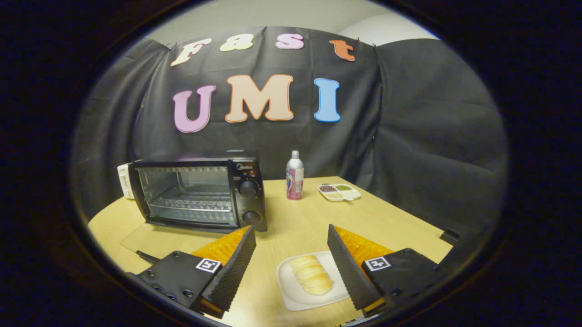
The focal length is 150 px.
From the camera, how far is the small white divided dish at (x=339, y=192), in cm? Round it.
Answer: Looks like 59 centimetres.
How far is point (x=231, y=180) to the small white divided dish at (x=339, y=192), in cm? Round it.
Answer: Roughly 45 centimetres in a straight line.
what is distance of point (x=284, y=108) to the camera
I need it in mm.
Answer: That's 726 millimetres.
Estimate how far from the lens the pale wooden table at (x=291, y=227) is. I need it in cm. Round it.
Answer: Approximately 38 centimetres.
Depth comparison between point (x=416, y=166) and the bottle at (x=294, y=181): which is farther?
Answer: Point (x=416, y=166) is further.
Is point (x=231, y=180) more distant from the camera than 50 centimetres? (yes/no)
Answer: No
